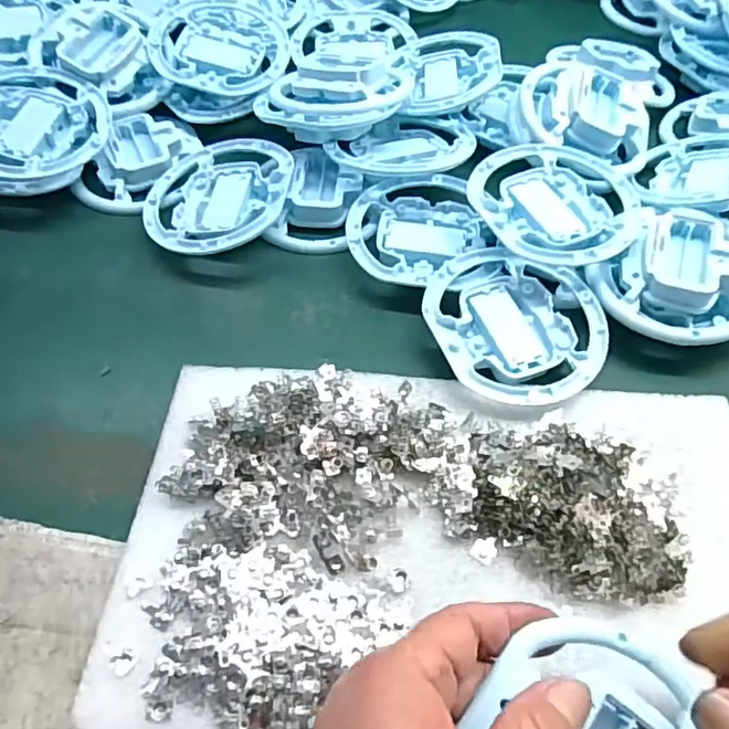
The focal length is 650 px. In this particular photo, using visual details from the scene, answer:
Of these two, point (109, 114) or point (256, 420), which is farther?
point (109, 114)

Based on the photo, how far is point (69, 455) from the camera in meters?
0.348

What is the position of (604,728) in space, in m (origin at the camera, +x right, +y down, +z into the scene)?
(0.088, 0.134, 0.242)

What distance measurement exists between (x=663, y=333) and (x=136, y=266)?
0.331 meters

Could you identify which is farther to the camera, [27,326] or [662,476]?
[27,326]

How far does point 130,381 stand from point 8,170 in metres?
0.179

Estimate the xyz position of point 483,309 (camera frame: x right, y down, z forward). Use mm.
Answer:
(71, -33, 386)

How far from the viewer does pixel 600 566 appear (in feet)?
0.989

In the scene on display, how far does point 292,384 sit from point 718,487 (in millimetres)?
228

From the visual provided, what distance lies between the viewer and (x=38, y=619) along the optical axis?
0.296m

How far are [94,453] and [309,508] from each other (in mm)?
125

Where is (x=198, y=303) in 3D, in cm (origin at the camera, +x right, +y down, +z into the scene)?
(-10.6, -3.9, 41.0)

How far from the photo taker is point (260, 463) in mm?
323

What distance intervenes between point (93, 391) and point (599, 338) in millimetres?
294

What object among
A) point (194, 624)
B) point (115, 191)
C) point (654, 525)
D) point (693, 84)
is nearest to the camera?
point (194, 624)

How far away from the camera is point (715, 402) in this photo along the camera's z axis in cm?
36.6

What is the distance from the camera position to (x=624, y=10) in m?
0.620

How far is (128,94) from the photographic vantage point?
49.3cm

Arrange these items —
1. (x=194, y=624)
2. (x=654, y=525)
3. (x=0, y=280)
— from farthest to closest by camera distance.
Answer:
(x=0, y=280), (x=654, y=525), (x=194, y=624)

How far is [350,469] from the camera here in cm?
32.7

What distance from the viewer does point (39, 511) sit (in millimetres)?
332

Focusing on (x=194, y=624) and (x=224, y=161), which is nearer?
(x=194, y=624)

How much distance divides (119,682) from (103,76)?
41.1 cm
